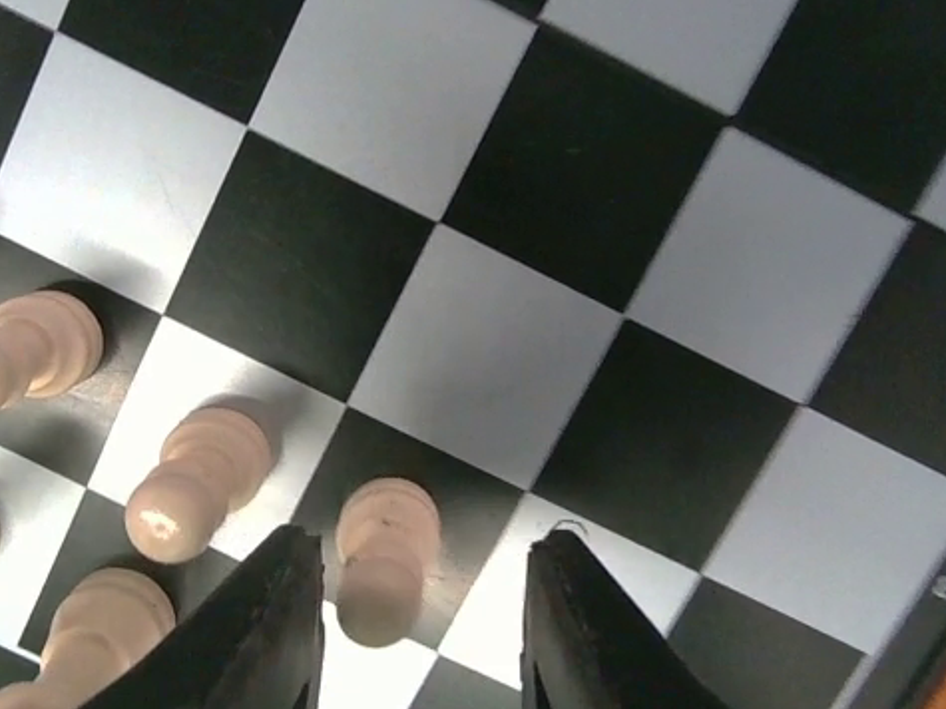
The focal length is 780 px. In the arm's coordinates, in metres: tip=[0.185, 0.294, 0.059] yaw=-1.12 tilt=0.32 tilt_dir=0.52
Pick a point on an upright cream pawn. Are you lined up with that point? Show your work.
Upright cream pawn: at (387, 548)
Going straight down, the gripper lands at: (435, 514)
Offset right in the image ≈ -0.006 m
Offset up in the image ≈ -0.001 m
Image right, in the arm's axes = (cos(yaw), sin(yaw)) = (cos(-1.12), sin(-1.12)) = (0.436, -0.900)
Image up, in the arm's axes = (-sin(yaw), cos(yaw)) = (0.900, 0.436)
Move = offset right × image right + offset up × image up = -0.006 × (0.436, -0.900) + (-0.001) × (0.900, 0.436) = (-0.004, 0.005) m
Target = tip + move = (0.185, 0.294) + (-0.004, 0.005) = (0.181, 0.299) m
Distance to move = √((-0.004)² + 0.005²) = 0.006 m
Lined up (within 0.02 m)? 0.006 < 0.02, so yes
